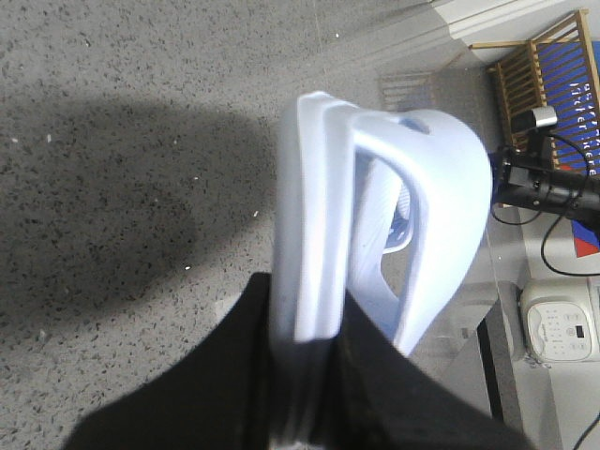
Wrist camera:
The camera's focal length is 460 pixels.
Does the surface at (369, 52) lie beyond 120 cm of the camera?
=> no
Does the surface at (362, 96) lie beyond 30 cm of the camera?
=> yes
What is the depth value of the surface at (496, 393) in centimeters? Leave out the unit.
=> 108.7
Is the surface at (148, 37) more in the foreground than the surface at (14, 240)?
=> no
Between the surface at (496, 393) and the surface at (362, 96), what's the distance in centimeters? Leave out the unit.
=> 86.3
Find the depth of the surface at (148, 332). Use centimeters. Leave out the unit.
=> 24.9
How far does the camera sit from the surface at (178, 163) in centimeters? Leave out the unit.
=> 28.9
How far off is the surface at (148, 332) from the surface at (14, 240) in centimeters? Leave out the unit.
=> 8.4
